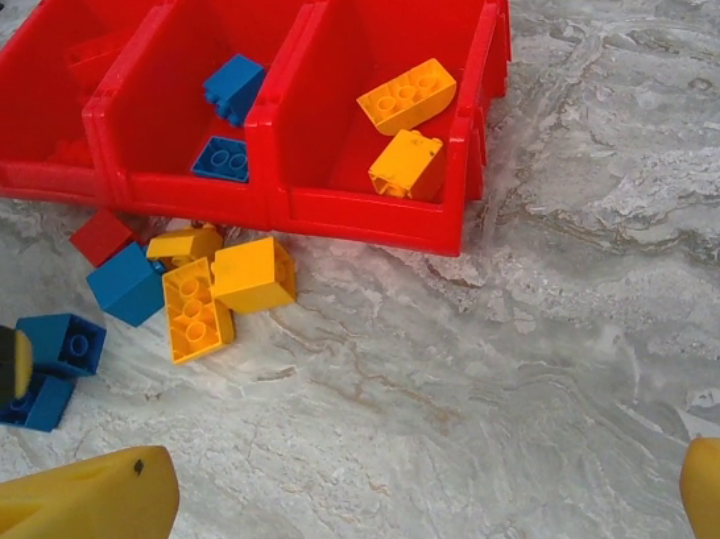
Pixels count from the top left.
(1) How much do the fingers need to go left or right to get in line with the blue brick at column 69, row 341? Use centimeters.
Solution: left: 21.9 cm
(2) Could you work out how far sideways the hand has to go to line up with the red lego at column 103, row 236? Use centimeters.
Solution: left: 21.3 cm
(3) From the tips of the fingers, how far forward along the approach axis is the yellow lego at column 423, row 91? Use centimeters.
Solution: 30.0 cm
(4) As viewed from the wrist camera, by how much is the yellow lego at column 423, row 91 above or below the gripper's line? Use centimeters.
Solution: up: 3.5 cm
(5) The blue brick at column 69, row 341: how far in front of the fingers, along the direction the hand points? Use centimeters.
Solution: 19.7 cm
